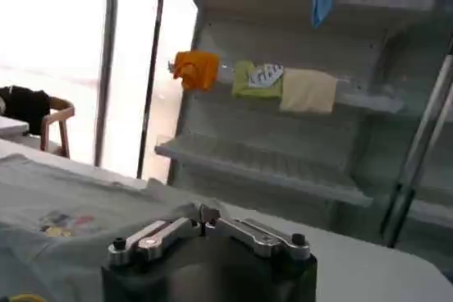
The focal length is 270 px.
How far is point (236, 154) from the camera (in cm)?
130.9
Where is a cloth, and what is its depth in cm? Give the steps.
Location: (196, 63)
Edges: (175, 68), (216, 72)
Apparent size = √((216 - 175)² + (72 - 68)²) = 41 px
Real size ≈ 17.6 cm
Depth = focal length × real size / apparent size = 270 × 17.6 / 41 = 115.9 cm
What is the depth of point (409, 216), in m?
0.998
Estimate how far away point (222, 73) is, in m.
1.117
